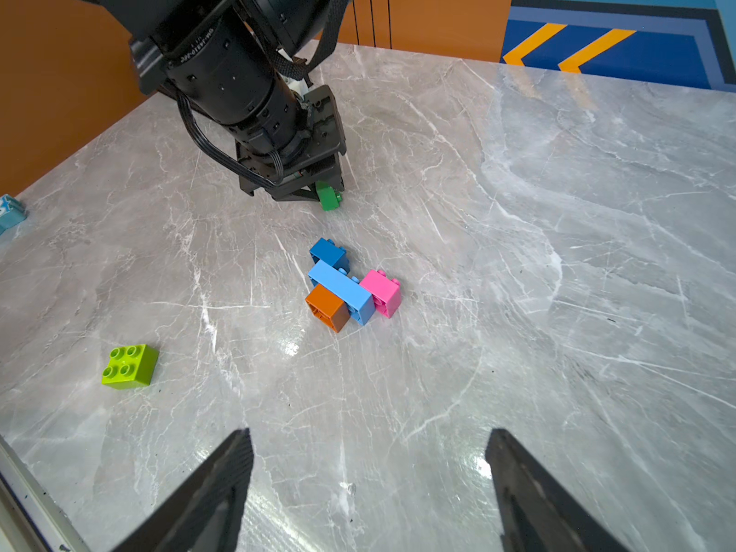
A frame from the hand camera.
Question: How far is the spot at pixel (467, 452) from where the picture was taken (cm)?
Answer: Roughly 23.1 cm.

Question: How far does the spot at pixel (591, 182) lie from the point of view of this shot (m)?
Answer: Roughly 0.345 m.

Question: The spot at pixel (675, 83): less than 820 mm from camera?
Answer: Yes.

